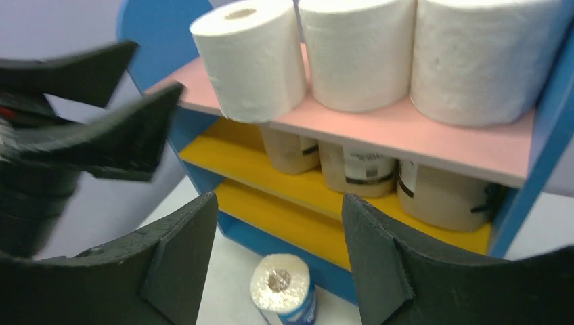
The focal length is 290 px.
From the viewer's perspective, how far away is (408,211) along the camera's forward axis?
349 millimetres

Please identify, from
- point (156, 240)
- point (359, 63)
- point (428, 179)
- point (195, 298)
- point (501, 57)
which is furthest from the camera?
point (428, 179)

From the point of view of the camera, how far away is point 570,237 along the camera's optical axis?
1.841ft

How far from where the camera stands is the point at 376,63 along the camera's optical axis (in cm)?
27.3

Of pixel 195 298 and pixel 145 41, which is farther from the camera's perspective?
pixel 145 41

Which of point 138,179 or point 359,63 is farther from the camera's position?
point 359,63

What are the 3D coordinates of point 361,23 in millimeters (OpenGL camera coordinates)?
(65, 118, -249)

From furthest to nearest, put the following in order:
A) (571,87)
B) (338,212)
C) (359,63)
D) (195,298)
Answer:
(338,212) → (359,63) → (571,87) → (195,298)

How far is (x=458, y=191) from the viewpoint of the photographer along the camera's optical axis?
288 mm

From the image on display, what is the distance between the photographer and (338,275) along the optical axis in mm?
591

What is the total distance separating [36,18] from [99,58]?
464 millimetres

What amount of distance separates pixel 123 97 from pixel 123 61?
53.1 cm

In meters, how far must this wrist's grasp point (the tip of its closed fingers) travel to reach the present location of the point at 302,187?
0.276

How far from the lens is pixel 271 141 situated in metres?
0.415

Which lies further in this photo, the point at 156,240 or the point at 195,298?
the point at 195,298

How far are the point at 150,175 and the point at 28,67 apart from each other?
0.137 m

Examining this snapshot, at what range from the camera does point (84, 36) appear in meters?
0.653

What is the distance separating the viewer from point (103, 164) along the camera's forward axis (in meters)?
0.214

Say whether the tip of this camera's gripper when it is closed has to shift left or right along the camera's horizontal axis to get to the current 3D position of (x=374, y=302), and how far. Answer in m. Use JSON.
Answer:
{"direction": "right", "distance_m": 0.033}

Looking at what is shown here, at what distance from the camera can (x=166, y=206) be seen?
847 millimetres

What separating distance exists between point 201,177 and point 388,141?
1.441ft

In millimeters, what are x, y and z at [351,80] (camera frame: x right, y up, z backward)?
(65, 80, -286)

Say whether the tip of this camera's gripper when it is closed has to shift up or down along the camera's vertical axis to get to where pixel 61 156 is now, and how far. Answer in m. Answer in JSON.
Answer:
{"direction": "up", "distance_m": 0.022}

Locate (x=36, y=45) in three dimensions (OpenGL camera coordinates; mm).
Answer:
(-490, 231, -574)

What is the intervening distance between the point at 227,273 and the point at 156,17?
20.40 inches

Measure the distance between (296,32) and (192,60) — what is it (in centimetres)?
27.8

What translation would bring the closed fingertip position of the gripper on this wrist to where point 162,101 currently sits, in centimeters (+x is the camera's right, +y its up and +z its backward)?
(-9.5, 6.7, -8.6)
